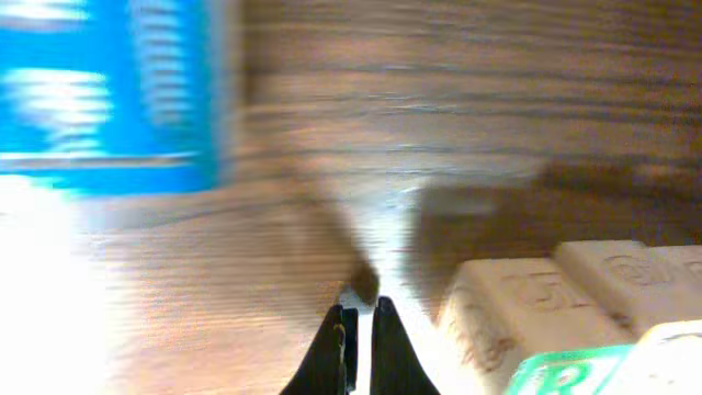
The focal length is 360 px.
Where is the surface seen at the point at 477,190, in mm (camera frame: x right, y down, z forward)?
(32, -2, 91)

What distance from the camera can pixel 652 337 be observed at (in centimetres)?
7.9

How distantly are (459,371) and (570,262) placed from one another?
0.143 feet

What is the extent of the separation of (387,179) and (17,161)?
70 mm

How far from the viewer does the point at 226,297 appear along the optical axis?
0.09 meters

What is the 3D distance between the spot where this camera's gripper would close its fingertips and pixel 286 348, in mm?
22

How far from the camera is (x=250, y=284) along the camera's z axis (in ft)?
0.30

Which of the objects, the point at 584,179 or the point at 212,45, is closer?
the point at 212,45

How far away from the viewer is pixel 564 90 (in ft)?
0.27

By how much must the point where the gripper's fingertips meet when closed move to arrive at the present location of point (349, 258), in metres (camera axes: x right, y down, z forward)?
(0.000, -0.018, -0.003)

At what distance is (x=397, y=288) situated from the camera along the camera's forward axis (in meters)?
0.10

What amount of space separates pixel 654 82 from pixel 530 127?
33 millimetres

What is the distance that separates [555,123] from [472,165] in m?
0.02

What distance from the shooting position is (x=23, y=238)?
0.238ft

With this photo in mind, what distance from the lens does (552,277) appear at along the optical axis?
96 mm

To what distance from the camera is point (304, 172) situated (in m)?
0.08

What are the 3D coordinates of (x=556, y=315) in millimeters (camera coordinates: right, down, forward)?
(48, 28, 83)

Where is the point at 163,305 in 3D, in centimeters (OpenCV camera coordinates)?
(-4.7, 2.7, 8.8)

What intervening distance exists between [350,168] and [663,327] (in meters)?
0.08

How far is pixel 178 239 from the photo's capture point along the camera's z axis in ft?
0.26

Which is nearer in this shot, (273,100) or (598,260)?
(273,100)

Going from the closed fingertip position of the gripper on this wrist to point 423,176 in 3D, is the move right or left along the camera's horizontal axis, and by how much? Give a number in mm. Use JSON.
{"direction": "right", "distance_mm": 18}

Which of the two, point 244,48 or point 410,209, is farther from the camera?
point 410,209
